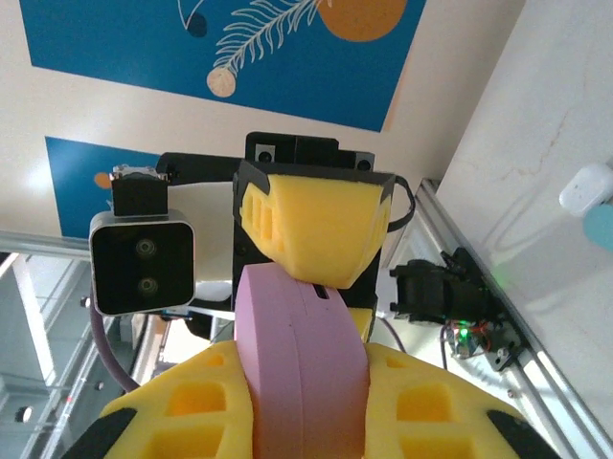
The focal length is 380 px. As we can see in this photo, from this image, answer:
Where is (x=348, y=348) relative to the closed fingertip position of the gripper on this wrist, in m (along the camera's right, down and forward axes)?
(0.007, -0.009, -0.017)

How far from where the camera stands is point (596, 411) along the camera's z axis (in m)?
0.375

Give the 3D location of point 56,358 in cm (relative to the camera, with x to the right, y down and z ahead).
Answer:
(-294.2, 155.5, 443.3)

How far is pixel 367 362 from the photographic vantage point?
7.7cm

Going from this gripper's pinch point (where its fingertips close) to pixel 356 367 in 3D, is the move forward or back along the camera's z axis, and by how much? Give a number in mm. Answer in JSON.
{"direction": "back", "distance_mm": 19}

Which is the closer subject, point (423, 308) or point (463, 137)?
point (423, 308)

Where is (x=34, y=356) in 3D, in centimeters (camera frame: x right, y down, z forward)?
(-288.6, 138.0, 399.1)

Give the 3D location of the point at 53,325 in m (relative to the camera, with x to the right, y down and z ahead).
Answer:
(-3.072, 1.199, 4.559)

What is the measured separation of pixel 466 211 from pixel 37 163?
0.797 metres

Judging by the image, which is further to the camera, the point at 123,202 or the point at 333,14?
the point at 333,14

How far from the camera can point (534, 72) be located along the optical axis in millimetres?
520

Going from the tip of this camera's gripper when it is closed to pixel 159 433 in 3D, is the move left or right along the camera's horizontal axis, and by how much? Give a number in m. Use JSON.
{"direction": "left", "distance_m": 0.024}

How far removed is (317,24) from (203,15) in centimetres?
18.3

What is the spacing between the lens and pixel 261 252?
175 millimetres

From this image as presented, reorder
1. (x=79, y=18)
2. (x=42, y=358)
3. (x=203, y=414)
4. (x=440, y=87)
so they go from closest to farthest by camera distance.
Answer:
(x=203, y=414) → (x=79, y=18) → (x=440, y=87) → (x=42, y=358)

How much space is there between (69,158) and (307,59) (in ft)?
1.600

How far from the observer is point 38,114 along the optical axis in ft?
2.179

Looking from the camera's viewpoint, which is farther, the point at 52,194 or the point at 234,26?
the point at 52,194

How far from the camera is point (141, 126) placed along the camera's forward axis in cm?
68.9

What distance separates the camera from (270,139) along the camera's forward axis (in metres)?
0.172

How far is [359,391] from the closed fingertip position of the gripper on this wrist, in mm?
23

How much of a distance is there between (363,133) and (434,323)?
0.376 m

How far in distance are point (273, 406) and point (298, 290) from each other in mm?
28

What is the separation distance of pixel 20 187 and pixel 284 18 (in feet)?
2.001

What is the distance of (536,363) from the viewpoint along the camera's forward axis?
0.451m

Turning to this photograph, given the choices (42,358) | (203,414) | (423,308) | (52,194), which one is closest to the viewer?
(203,414)

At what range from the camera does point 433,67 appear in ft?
2.162
